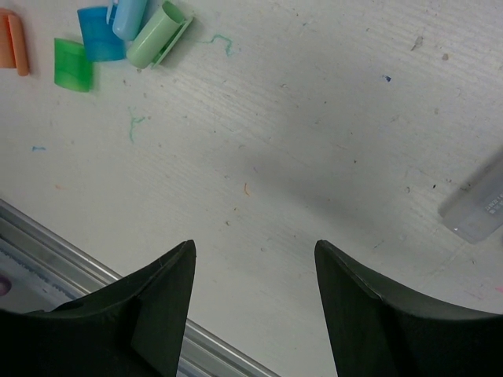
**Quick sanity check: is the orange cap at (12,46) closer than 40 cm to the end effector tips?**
yes

